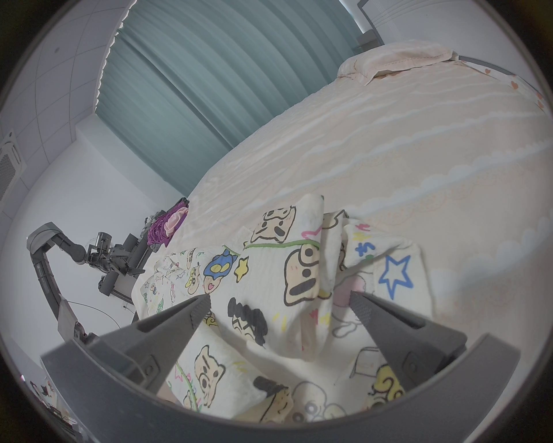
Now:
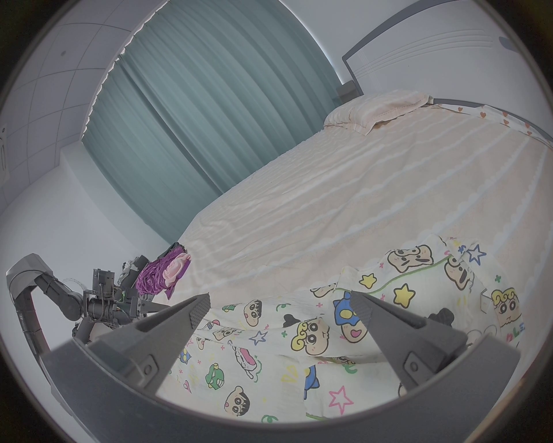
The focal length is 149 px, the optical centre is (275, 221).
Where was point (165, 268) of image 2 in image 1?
[167, 220]
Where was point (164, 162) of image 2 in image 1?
[176, 121]
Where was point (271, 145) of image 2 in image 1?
[282, 98]
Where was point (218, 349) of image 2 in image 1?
[167, 284]
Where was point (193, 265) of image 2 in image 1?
[187, 217]
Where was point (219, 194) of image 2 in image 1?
[229, 149]
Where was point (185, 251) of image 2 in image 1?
[187, 205]
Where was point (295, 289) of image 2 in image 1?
[219, 244]
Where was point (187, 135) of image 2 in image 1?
[195, 93]
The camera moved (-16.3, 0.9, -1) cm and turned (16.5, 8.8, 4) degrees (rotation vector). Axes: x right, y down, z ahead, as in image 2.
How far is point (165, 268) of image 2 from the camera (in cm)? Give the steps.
Same point in image 1: (167, 220)
Lens distortion: too large to triangulate
Estimated depth ≈ 57.3 cm
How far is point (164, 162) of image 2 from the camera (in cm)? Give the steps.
Same point in image 1: (176, 121)
Lens distortion: too large to triangulate
Estimated depth ≈ 149.8 cm
